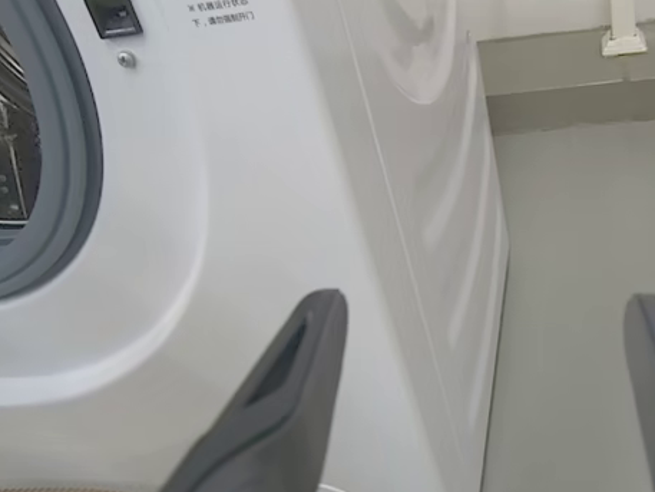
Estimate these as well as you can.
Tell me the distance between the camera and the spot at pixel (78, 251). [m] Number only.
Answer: 0.469
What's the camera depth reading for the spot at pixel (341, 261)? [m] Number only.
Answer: 0.385
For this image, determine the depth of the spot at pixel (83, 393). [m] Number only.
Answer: 0.516
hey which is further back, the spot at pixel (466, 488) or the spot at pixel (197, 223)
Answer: spot at pixel (466, 488)
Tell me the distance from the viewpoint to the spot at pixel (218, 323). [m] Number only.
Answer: 0.440
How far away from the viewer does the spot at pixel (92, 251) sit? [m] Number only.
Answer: 0.463
